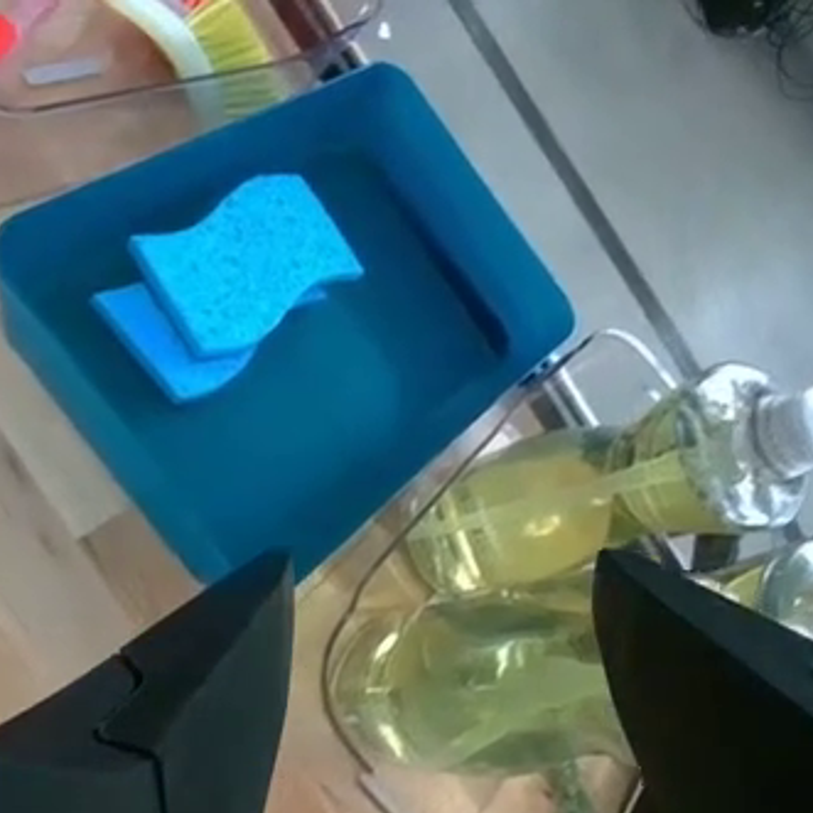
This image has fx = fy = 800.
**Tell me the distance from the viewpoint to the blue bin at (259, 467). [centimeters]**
about 40.6 centimeters

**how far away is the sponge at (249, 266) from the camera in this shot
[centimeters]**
about 38.9 centimeters

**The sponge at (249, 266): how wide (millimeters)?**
about 61 millimeters

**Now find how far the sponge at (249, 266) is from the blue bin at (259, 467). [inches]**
about 4.0 inches

